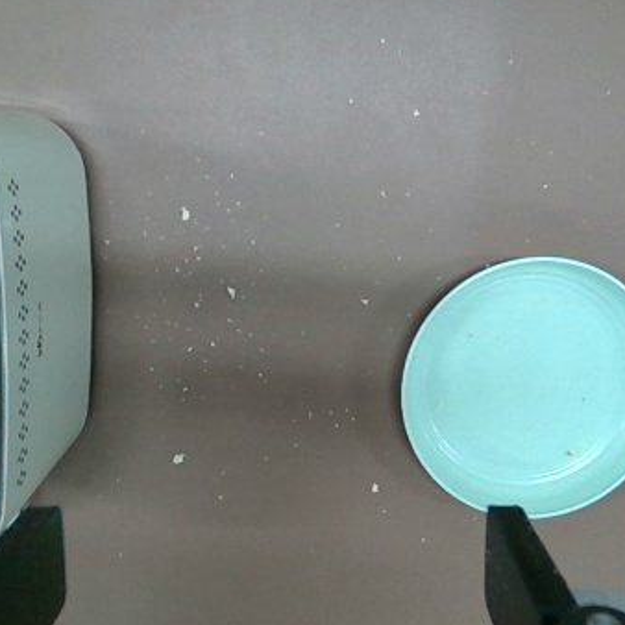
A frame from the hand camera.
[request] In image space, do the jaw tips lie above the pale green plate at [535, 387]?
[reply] no
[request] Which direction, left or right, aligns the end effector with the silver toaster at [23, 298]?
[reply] left
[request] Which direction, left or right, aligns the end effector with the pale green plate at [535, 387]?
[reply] right
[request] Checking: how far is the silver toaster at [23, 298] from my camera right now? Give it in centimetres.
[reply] 37.5 cm
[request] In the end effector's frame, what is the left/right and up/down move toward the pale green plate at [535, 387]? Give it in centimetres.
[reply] right 17.1 cm, then down 7.4 cm
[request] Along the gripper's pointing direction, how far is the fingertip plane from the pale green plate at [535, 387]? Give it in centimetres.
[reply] 37.3 cm
